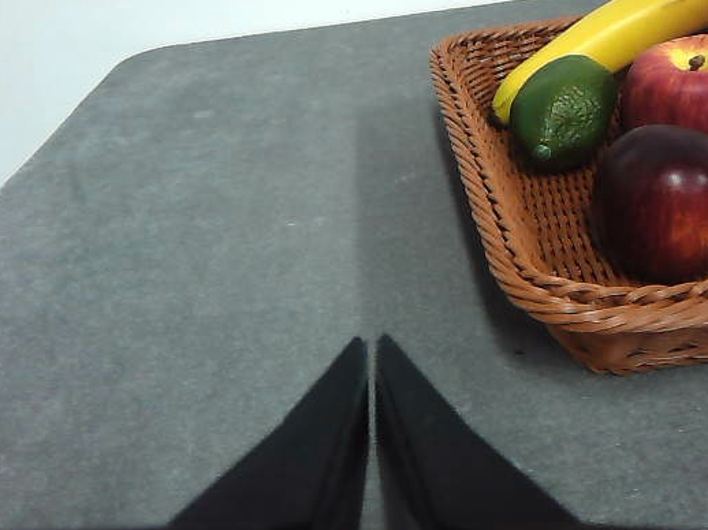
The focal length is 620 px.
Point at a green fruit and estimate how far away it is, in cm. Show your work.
Pixel: (563, 105)
Endpoints: (525, 151), (607, 69)
Size in pixels = sqrt((607 - 525)**2 + (151 - 69)**2) = 116 px
True size ~ 7.0 cm
Depth = focal length * true size / size in pixels = 620 * 7.0 / 116 = 37.4 cm
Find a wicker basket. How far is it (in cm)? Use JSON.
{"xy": [622, 324], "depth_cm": 20.3}
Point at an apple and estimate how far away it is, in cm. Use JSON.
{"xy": [700, 81], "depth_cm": 30.6}
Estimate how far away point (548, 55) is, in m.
0.401
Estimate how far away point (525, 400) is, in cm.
24.9
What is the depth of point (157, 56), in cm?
69.4
